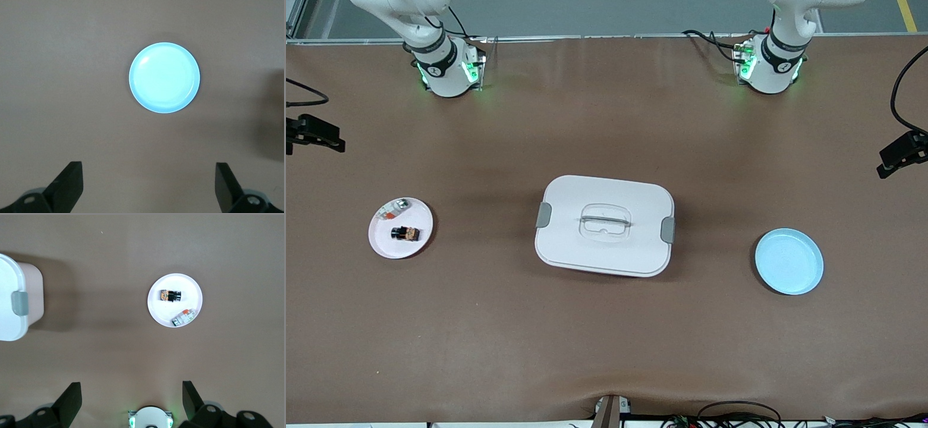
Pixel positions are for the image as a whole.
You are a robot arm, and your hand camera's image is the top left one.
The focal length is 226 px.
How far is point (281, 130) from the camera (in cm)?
62.4
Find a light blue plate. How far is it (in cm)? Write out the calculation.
Position in the image: (164, 77)
Edges: (128, 77), (200, 77)
Span in the image = 200 - 128 = 72 px
Real span ≈ 18.7 cm
Depth = focal length * real span / span in the image = 226 * 18.7 / 72 = 58.7 cm
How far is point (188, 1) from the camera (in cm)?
59.1
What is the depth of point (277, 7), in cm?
59.2
